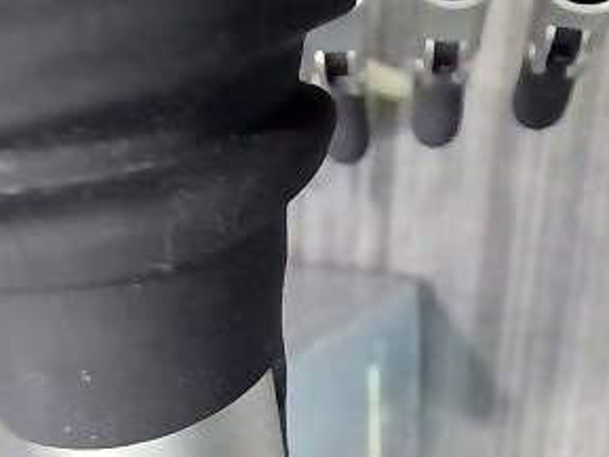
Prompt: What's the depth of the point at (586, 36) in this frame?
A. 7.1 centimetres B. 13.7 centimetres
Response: B

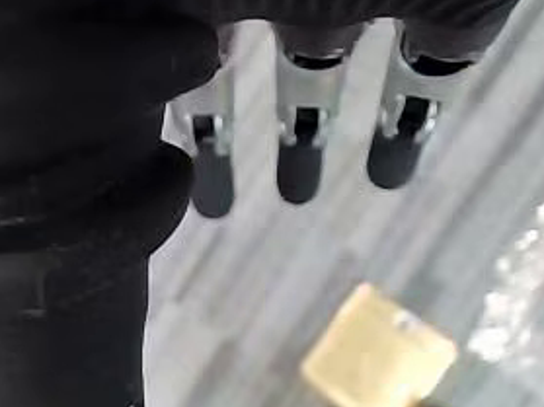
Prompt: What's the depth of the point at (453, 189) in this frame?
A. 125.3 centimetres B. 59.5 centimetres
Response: B

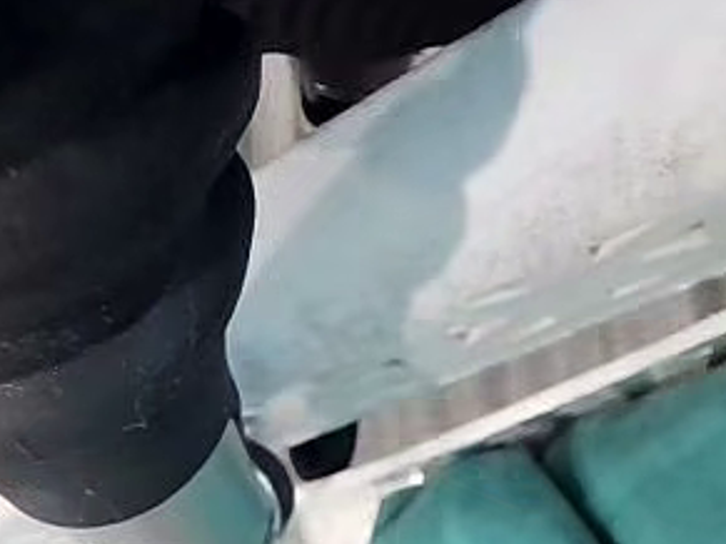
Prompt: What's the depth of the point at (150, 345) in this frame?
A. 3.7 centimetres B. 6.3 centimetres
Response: B

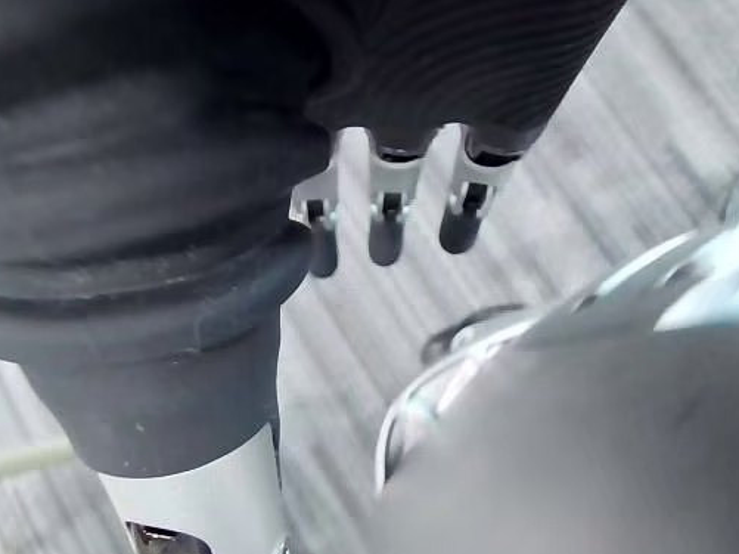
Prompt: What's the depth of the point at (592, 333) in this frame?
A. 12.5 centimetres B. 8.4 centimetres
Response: A

